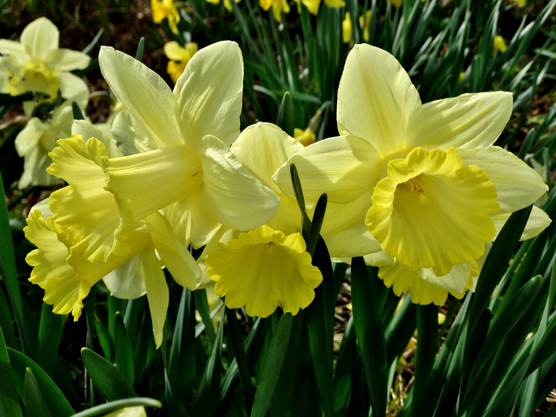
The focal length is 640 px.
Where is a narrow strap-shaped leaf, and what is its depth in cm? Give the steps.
Location: (497, 264)
Endpoints: (468, 331), (521, 208)
Span in the image = sqrt((521 - 468)^2 + (331 - 208)^2) = 134 px
Real span ≈ 5.0 cm
Distance = focal length * real span / span in the image = 640 * 5.0 / 134 = 23.9 cm
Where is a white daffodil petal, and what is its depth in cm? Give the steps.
Location: (375, 98)
Endpoints: (365, 44), (385, 154)
Span in the image = sqrt((385 - 365)^2 + (154 - 44)^2) = 112 px
Real span ≈ 4.1 cm
Distance = focal length * real span / span in the image = 640 * 4.1 / 112 = 23.4 cm
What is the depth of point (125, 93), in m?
0.245
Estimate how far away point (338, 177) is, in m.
0.232
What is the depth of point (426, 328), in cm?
27.8
